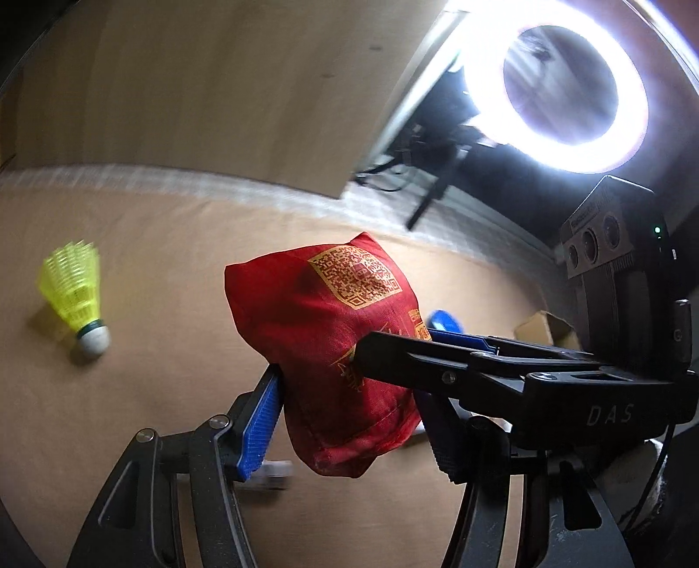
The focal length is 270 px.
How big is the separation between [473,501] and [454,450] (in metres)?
0.023

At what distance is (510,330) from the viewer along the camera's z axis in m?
0.387

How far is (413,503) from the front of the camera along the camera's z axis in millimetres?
181

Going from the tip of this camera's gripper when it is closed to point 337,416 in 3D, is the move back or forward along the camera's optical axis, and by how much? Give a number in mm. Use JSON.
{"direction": "back", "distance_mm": 23}

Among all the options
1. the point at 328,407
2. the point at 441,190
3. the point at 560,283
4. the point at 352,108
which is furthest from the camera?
the point at 560,283

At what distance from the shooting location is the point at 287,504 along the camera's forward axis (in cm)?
14.6

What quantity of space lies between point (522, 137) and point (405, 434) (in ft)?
1.321

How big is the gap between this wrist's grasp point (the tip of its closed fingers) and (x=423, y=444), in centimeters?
14.9

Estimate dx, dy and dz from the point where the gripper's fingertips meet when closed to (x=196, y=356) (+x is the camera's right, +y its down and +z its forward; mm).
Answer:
(-113, 9, 43)

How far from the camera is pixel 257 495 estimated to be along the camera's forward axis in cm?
14.1

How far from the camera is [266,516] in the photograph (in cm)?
13.4

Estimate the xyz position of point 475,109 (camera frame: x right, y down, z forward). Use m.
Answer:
(0.184, -0.276, 0.295)

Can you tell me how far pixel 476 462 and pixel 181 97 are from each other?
36.1cm

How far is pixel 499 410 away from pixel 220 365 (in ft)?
0.592

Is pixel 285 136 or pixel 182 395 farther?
pixel 285 136

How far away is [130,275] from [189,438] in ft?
0.597

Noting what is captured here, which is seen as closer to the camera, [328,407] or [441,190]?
[328,407]

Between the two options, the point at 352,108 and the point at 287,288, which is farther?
the point at 352,108

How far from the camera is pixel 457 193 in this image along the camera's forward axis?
1.791 ft

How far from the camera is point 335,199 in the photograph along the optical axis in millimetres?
347

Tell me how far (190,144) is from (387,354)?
30.7cm

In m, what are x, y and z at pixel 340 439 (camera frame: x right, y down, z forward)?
(-0.004, 0.061, 0.106)

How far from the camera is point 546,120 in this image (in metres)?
0.240

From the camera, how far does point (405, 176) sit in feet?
1.555

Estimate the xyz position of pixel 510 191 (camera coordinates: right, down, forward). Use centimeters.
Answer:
(41.1, -27.2, 57.0)

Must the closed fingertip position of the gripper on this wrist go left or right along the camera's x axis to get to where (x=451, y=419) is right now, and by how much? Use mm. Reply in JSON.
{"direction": "right", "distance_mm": 34}

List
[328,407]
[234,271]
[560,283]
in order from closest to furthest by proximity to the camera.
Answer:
[328,407]
[234,271]
[560,283]
